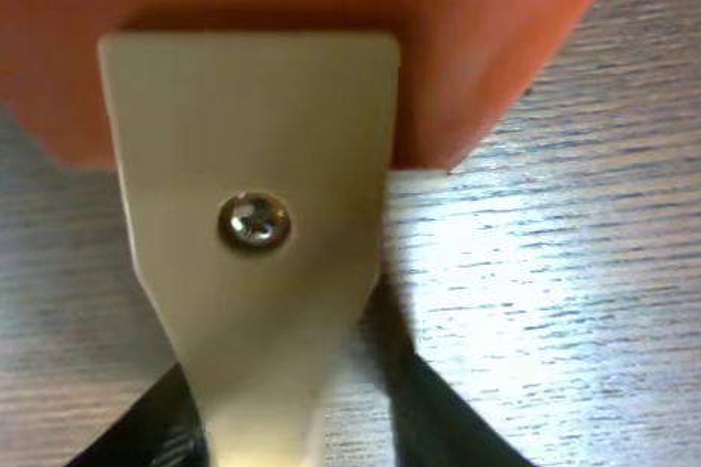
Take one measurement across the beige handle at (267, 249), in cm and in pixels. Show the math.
Physical size ~ 3.3 cm
Edges: (131, 249), (380, 249)
Size in the image = 380 - 131 = 249 px
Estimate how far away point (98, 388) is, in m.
0.100
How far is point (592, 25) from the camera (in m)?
0.070
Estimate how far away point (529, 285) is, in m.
0.089
